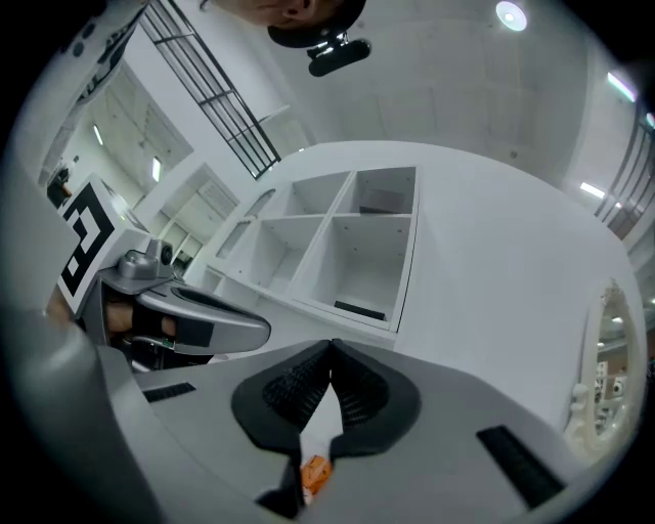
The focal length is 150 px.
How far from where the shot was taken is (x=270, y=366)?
67mm

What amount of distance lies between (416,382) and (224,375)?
8.2 centimetres

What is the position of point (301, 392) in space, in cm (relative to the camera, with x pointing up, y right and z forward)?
(-7.5, -1.7, 7.4)

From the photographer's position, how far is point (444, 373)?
5.0cm

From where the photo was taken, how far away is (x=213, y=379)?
46mm

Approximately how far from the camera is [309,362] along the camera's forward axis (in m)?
0.081

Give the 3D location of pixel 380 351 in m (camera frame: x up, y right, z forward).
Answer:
(-0.054, 0.030, 0.085)

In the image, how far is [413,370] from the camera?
0.194ft

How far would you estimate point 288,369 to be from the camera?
0.066 metres

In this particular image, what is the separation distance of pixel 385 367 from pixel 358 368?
16mm

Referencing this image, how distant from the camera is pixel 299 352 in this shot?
88 mm

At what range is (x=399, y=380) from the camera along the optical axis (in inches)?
2.17

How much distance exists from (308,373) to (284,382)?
21 mm

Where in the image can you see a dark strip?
(359, 310)
